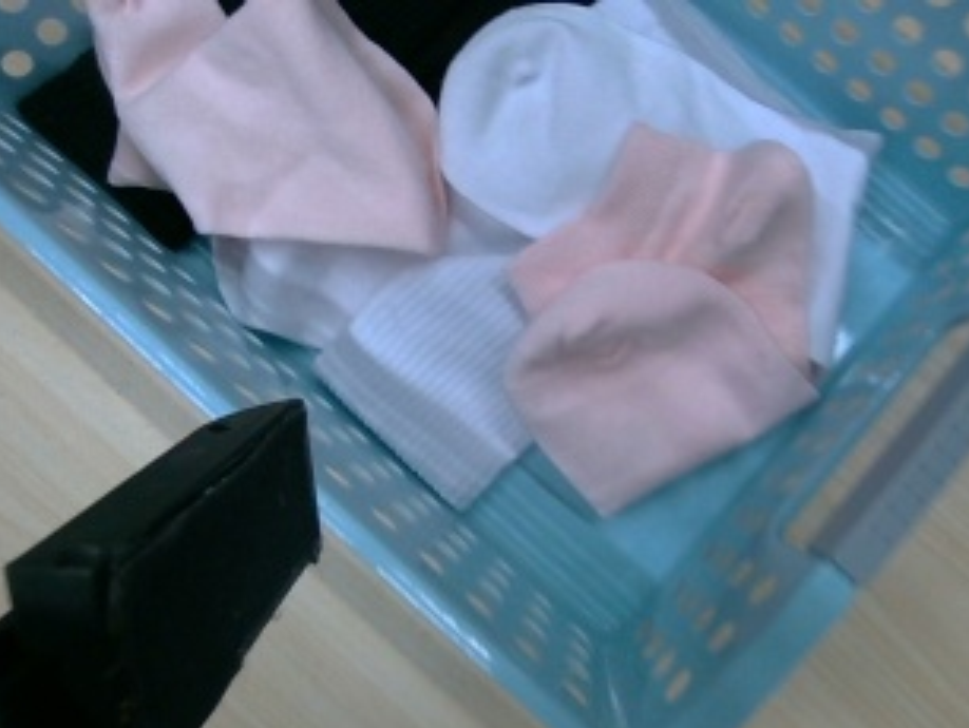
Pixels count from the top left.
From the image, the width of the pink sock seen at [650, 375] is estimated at 7.5 cm.
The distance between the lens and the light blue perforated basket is 21.7 cm.
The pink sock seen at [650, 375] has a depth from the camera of 21.5 cm.
